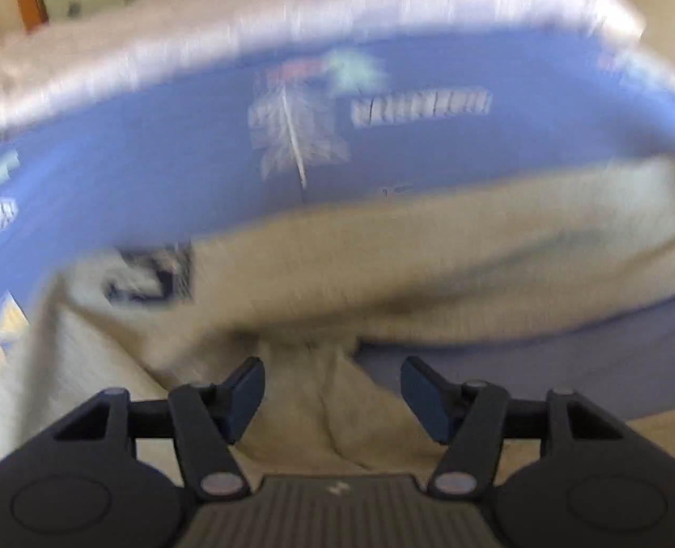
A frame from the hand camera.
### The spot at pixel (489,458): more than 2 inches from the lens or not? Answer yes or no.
yes

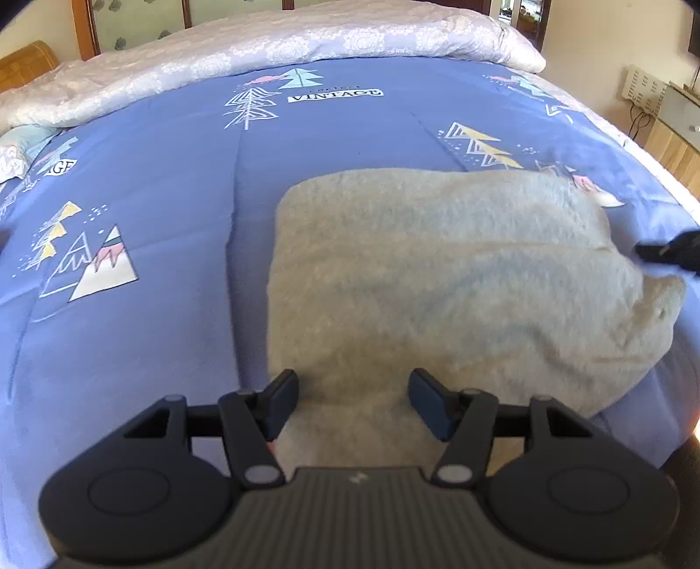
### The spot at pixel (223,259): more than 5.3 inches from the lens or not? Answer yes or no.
yes

